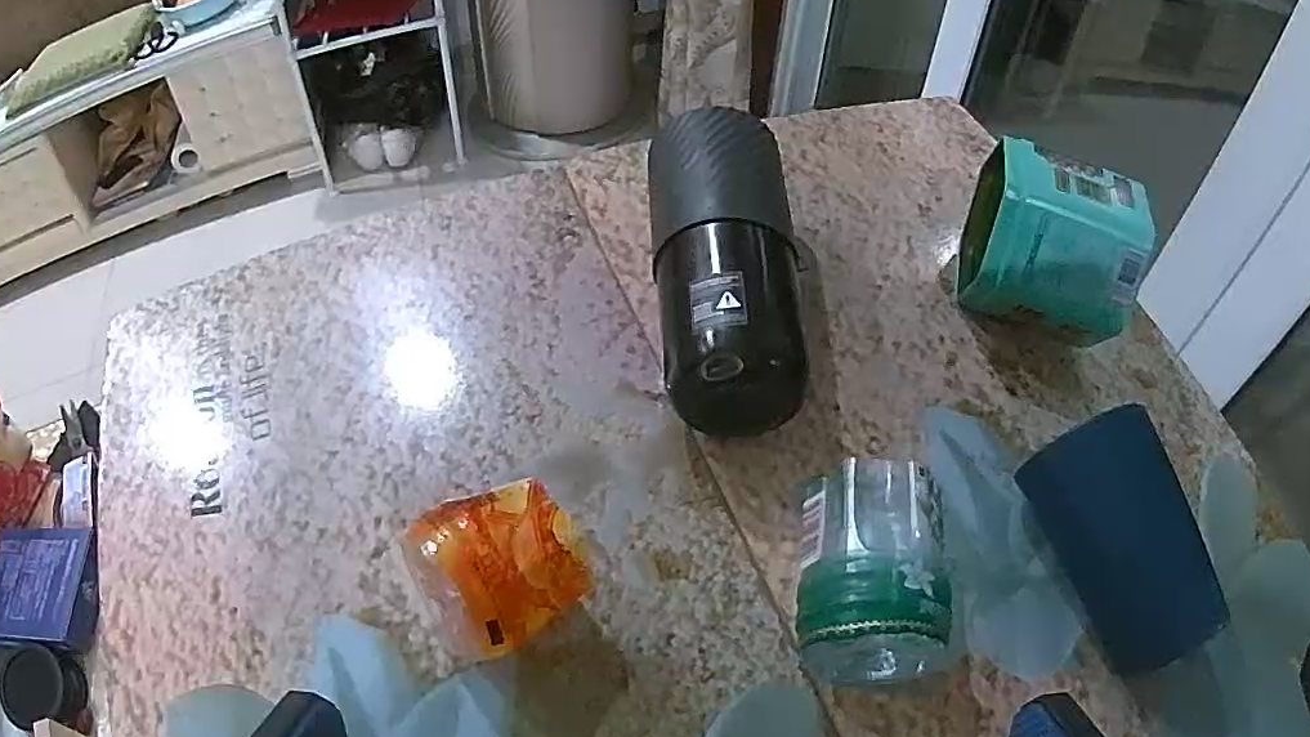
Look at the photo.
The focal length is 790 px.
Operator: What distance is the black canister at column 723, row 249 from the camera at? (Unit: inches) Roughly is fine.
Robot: 15 inches
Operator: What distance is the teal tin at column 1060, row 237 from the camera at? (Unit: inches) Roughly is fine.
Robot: 15 inches
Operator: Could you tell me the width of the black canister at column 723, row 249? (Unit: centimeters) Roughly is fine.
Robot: 7 centimeters
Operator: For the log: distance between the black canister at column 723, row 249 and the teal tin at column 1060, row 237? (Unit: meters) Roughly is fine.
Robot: 0.18 meters
